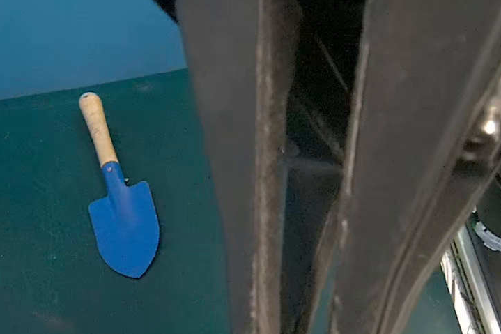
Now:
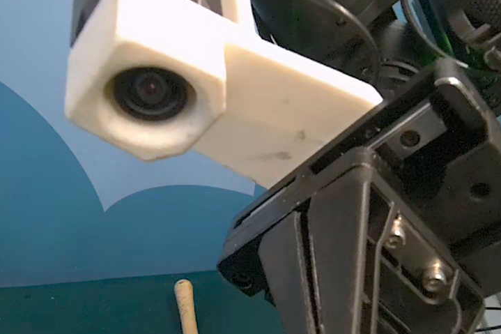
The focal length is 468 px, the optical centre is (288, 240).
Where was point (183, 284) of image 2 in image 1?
[89, 99]
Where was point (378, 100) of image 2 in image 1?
out of view
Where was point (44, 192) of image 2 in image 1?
out of view
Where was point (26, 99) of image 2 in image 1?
out of view
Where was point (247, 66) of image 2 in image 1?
out of view
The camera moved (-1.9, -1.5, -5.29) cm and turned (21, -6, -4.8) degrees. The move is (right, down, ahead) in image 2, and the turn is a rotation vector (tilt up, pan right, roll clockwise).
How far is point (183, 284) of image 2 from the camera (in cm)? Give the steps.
In image 1: (89, 99)
Lens distortion: small, but non-square pixels can throw off triangulation
Estimated depth ~ 58.3 cm
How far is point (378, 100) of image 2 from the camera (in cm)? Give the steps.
In image 1: out of view, so can't triangulate
Estimated depth ~ 14.1 cm
